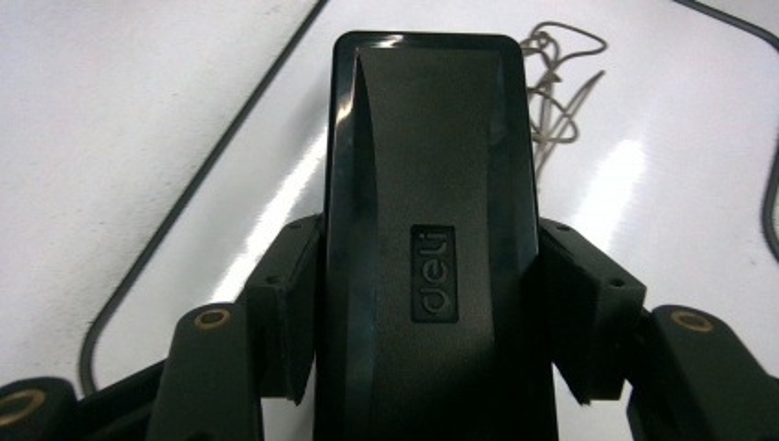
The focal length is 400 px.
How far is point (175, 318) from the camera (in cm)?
11.2
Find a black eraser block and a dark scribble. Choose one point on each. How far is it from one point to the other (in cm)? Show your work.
Black eraser block: pixel (427, 239), depth ≈ 7.9 cm
Dark scribble: pixel (552, 101), depth ≈ 13.1 cm
Gap across the image ≈ 6.3 cm
Depth gap = 13.1 − 7.9 = 5.2 cm
Distance = √(gap across the image² + depth gap²) = √(6.3² + 5.2²) = 8.2 cm
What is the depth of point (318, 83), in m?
0.13
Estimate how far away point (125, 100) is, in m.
0.13
